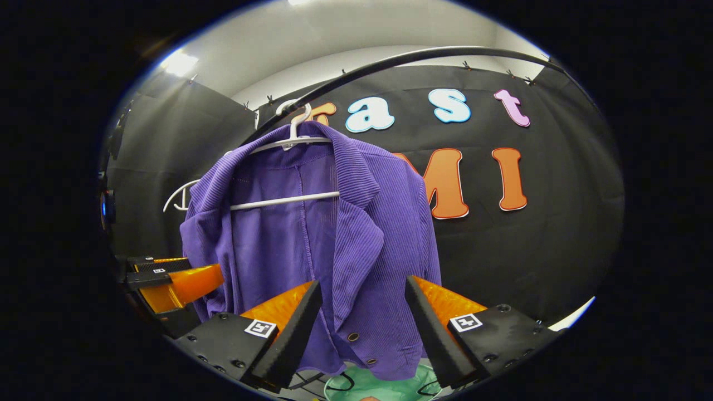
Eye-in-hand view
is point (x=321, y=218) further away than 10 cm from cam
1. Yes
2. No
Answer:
1
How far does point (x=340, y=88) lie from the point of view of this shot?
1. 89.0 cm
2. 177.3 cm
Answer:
1
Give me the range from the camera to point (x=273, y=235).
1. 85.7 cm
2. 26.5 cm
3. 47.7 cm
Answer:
2
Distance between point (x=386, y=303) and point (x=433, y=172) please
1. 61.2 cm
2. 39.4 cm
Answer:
1
